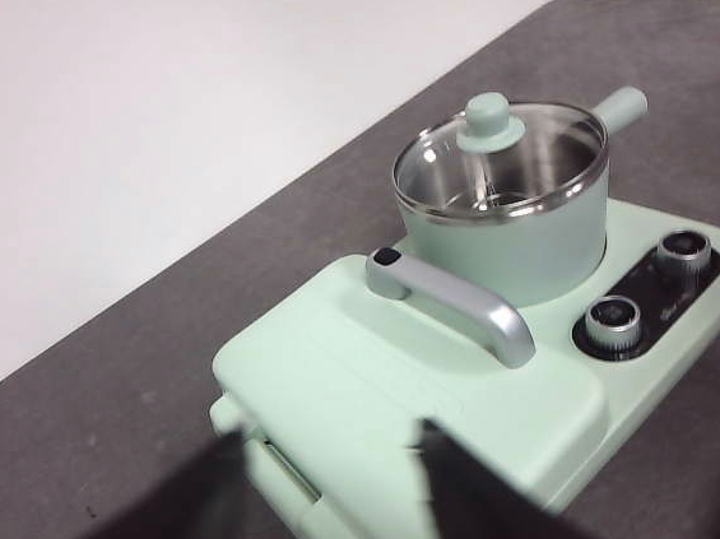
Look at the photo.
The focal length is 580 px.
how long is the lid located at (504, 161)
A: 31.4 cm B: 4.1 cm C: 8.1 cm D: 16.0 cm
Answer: D
